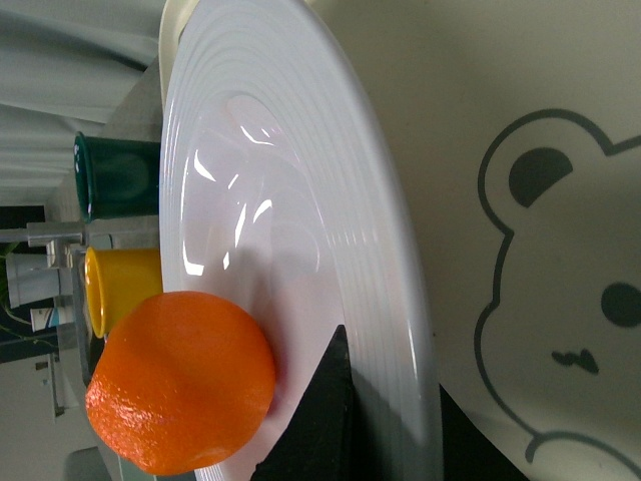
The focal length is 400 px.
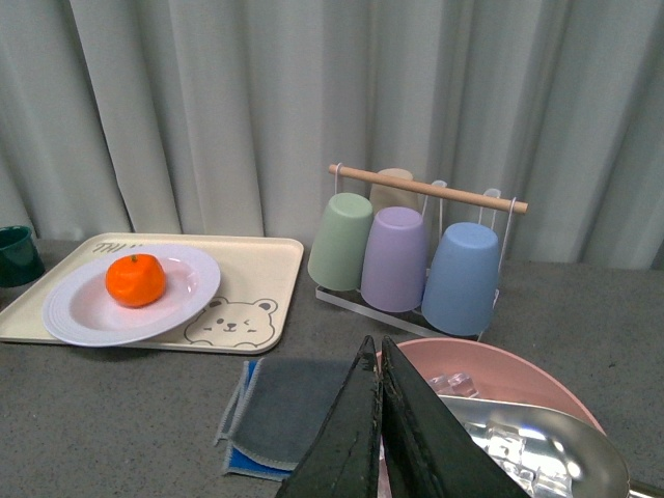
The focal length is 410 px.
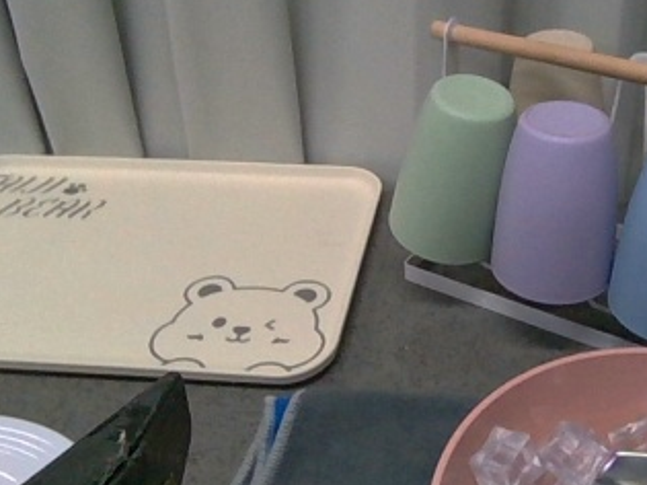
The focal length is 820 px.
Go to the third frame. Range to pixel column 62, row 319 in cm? 59.7 centimetres
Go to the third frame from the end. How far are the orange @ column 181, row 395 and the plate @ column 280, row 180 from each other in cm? 8.7 centimetres
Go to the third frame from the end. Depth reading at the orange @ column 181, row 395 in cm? 14.2 centimetres
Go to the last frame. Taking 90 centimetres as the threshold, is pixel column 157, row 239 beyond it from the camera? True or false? false
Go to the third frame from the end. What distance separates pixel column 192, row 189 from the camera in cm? 21.0 centimetres
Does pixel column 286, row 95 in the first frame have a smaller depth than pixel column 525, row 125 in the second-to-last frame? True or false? true
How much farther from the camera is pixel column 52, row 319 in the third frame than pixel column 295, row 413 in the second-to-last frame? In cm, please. 18.9 centimetres
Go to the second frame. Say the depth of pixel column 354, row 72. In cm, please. 57.2 centimetres
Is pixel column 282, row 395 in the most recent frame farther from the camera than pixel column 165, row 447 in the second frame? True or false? true
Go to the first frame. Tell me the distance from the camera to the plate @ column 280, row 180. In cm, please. 15.4 centimetres
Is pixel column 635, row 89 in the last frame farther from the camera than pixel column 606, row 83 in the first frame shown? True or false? true
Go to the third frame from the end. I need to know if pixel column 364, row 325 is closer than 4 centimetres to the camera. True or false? false
